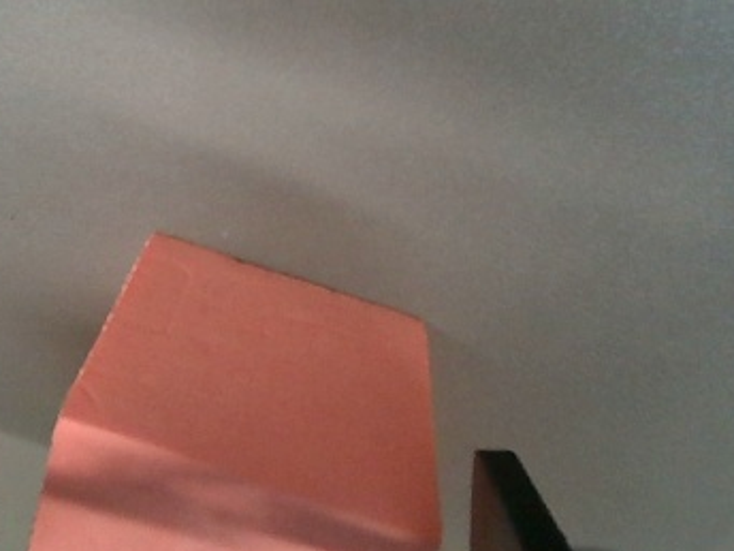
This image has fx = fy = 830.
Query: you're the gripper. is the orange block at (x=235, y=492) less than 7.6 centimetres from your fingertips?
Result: yep
